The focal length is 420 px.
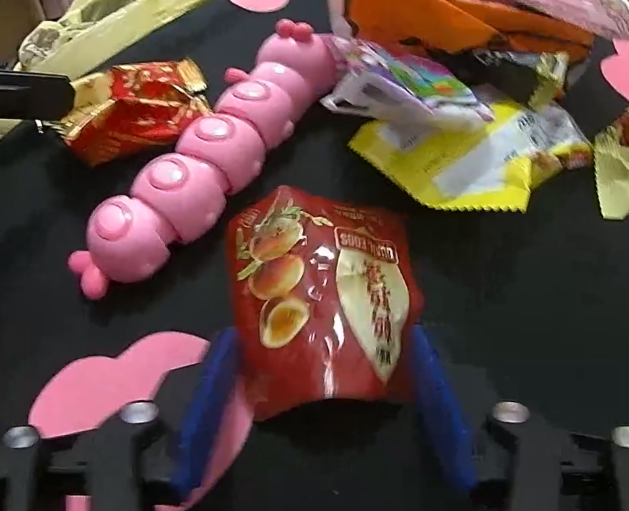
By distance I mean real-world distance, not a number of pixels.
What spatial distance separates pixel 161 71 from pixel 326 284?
0.135 m

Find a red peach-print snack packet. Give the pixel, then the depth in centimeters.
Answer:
(322, 287), 11.4 centimeters

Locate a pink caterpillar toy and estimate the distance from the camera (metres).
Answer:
(201, 152), 0.144 metres

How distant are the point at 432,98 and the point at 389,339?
0.274ft

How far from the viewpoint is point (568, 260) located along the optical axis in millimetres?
144

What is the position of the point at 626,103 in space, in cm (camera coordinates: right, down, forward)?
(20.3, -9.5, 20.3)

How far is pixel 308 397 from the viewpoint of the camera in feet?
0.338

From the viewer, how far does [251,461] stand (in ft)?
0.360

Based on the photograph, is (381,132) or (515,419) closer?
(515,419)

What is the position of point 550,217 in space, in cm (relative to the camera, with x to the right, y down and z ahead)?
(9.9, -1.4, 15.5)

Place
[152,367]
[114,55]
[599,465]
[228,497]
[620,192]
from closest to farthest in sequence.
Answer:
1. [599,465]
2. [228,497]
3. [152,367]
4. [620,192]
5. [114,55]

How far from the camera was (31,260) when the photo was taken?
146mm

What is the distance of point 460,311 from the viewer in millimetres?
135

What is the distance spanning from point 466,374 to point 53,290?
0.144m

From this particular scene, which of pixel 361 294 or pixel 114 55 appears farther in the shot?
pixel 114 55

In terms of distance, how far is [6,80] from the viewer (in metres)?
0.123

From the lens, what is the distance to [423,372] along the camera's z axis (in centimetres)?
9.9

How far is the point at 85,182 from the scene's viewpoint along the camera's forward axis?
16.7 centimetres

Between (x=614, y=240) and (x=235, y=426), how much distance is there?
0.546 feet
